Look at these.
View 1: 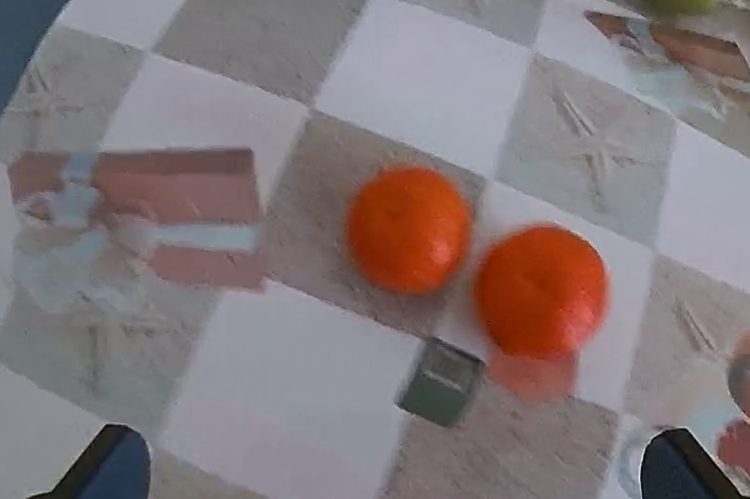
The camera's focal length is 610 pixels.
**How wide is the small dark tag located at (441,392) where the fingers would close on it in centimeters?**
2.1 cm.

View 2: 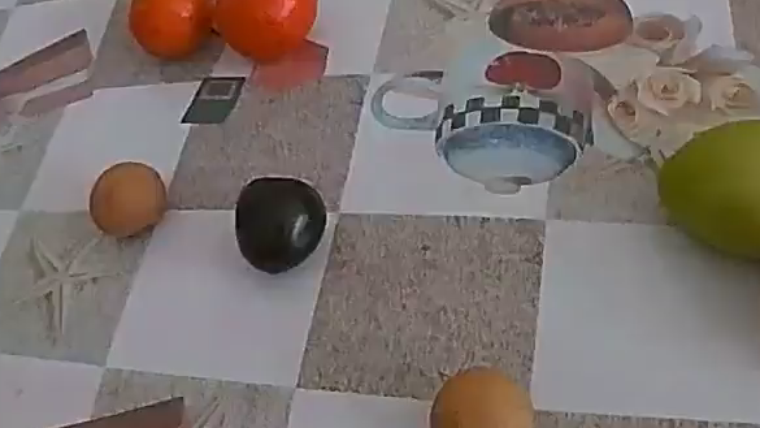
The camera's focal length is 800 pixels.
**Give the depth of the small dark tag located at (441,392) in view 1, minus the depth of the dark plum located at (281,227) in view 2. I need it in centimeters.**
-5.7 cm.

